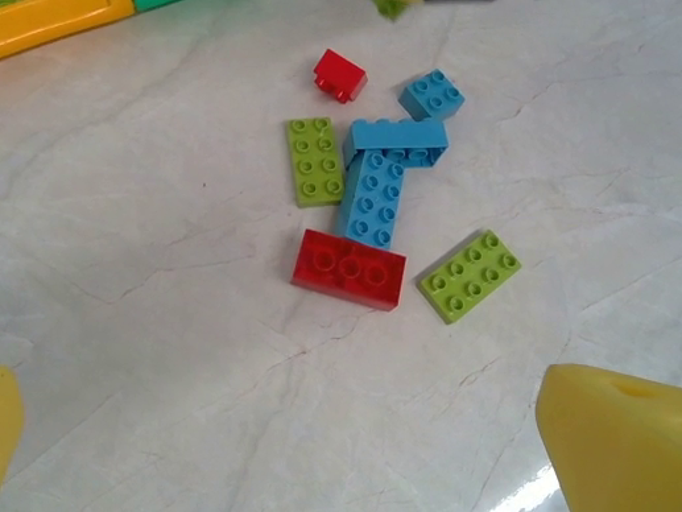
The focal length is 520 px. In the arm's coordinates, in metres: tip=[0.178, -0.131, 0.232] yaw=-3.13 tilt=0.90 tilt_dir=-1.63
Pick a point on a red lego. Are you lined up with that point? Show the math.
Red lego: pixel (337, 267)
Spot straight below the gripper: (242, 426)
Gap right in the image ≈ 0.055 m
Gap up in the image ≈ 0.087 m
Image right, in the arm's axes = (cos(yaw), sin(yaw)) = (cos(-3.13), sin(-3.13)) = (-1.000, -0.012)
Image up, in the arm's axes = (-sin(yaw), cos(yaw)) = (0.012, -1.000)
Move = gap right · image right + gap up · image up = 0.055 · (-1.000, -0.012) + 0.087 · (0.012, -1.000) = (-0.054, -0.088) m
New position = tip + move = (0.178, -0.131) + (-0.054, -0.088) = (0.124, -0.219) m
Length of the move = √((-0.054)² + (-0.088)²) = 0.103 m
Lined up (within 0.02 m)? 0.103 ≥ 0.02, so no
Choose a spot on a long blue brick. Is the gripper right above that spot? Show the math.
Long blue brick: pixel (412, 143)
Spot straight below the gripper: (242, 426)
Gap right in the image ≈ 0.107 m
Gap up in the image ≈ 0.168 m
Image right, in the arm's axes = (cos(yaw), sin(yaw)) = (cos(-3.13), sin(-3.13)) = (-1.000, -0.012)
Image up, in the arm's axes = (-sin(yaw), cos(yaw)) = (0.012, -1.000)
Move = gap right · image right + gap up · image up = 0.107 · (-1.000, -0.012) + 0.168 · (0.012, -1.000) = (-0.105, -0.169) m
New position = tip + move = (0.178, -0.131) + (-0.105, -0.169) = (0.073, -0.300) m
Length of the move = √((-0.105)² + (-0.169)²) = 0.199 m
Lined up (within 0.02 m)? 0.199 ≥ 0.02, so no
